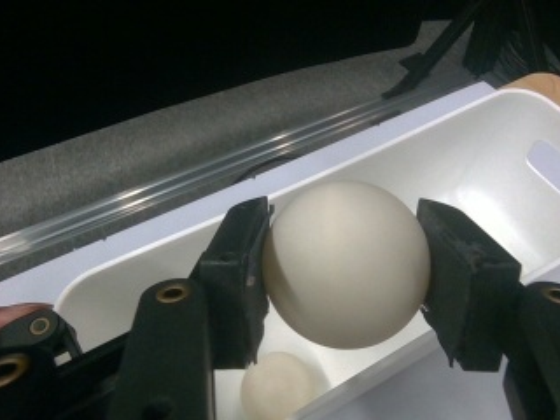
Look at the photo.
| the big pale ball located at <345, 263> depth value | 7.9 cm. |
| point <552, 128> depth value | 21.1 cm. |
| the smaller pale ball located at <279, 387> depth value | 22.5 cm. |
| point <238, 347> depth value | 7.7 cm. |
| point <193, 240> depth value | 18.8 cm. |
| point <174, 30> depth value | 104.3 cm. |
